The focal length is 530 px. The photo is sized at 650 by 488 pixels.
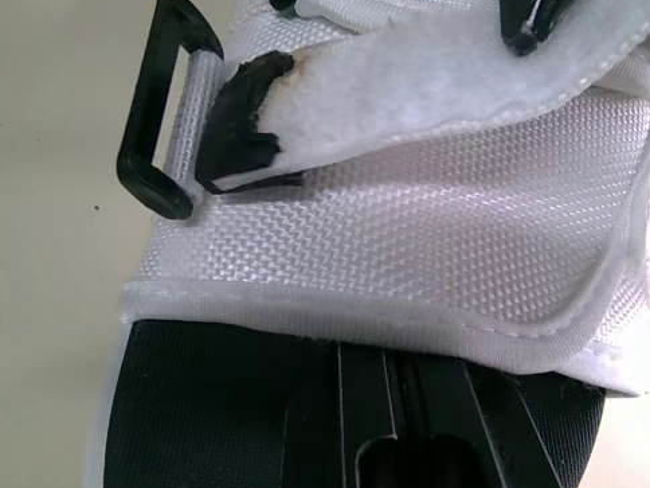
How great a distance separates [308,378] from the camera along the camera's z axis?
0.235ft

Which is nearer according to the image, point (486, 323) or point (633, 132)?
point (486, 323)

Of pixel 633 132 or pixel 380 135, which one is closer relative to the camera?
pixel 380 135

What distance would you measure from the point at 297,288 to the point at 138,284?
0.028m

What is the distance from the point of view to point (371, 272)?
70 millimetres

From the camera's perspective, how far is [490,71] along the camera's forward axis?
6.8 cm

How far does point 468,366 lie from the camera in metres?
0.071

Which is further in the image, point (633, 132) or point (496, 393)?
point (633, 132)

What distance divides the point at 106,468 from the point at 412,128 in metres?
0.071

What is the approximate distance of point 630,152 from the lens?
9.4 cm

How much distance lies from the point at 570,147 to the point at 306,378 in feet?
0.193

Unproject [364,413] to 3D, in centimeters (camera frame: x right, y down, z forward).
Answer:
(0.5, 2.0, 6.0)

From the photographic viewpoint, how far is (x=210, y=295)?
0.076 metres

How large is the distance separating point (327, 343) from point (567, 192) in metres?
0.047

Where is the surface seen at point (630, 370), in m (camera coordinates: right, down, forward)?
(0.056, 0.023, 0.093)

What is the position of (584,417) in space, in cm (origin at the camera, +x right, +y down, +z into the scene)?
(4.9, 3.3, 9.6)

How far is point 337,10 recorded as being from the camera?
90 mm

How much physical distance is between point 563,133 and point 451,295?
0.133 feet

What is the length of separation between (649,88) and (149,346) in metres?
0.102

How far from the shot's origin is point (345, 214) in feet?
0.241

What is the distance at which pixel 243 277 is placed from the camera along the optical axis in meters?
0.074
